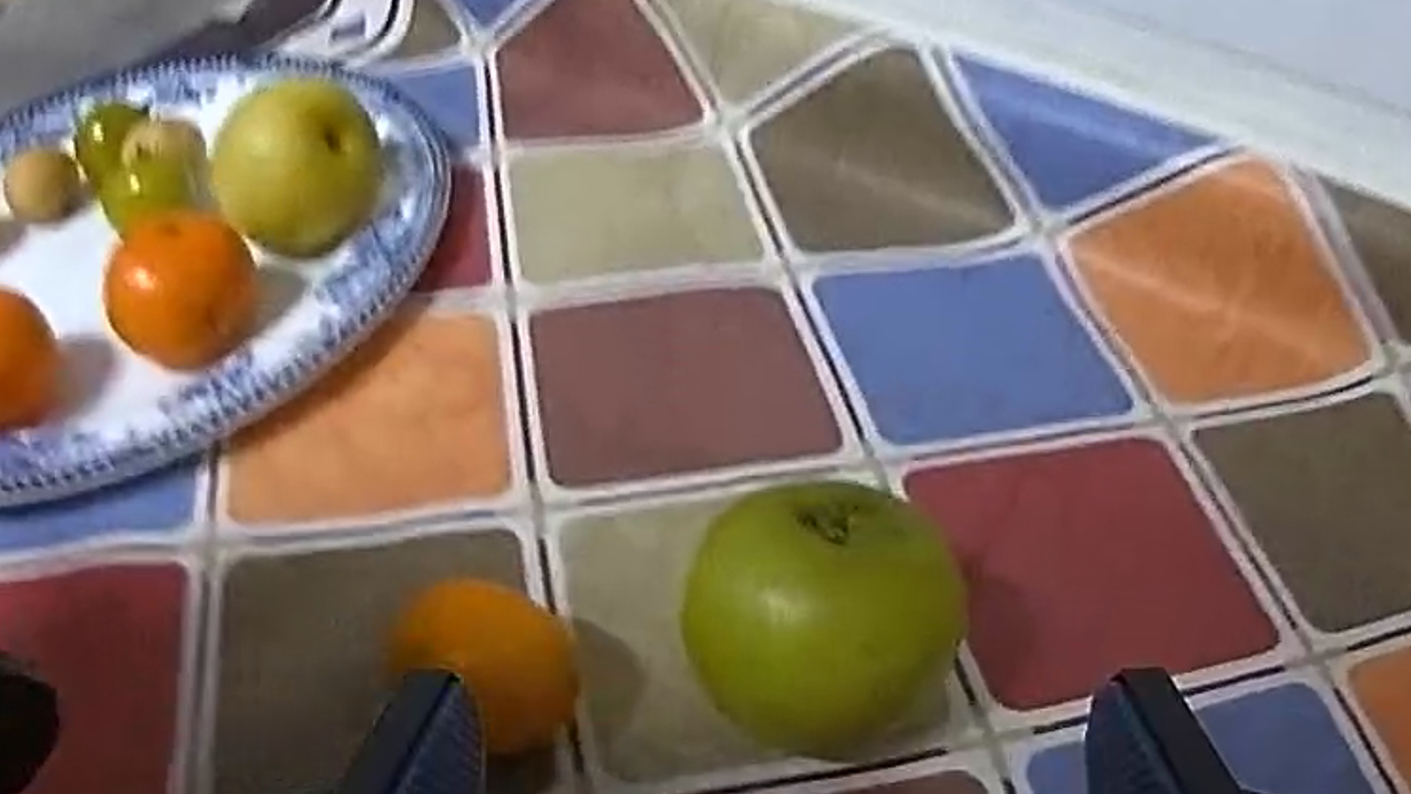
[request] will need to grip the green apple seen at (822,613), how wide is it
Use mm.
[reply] 50 mm
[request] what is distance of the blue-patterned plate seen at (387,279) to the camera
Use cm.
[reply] 29.5 cm
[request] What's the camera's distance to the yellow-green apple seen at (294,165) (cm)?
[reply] 29.4 cm
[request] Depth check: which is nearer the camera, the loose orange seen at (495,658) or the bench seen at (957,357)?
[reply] The loose orange
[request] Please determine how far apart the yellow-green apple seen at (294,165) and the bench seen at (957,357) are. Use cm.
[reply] 18.4 cm
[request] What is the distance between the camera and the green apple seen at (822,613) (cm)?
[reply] 18.7 cm
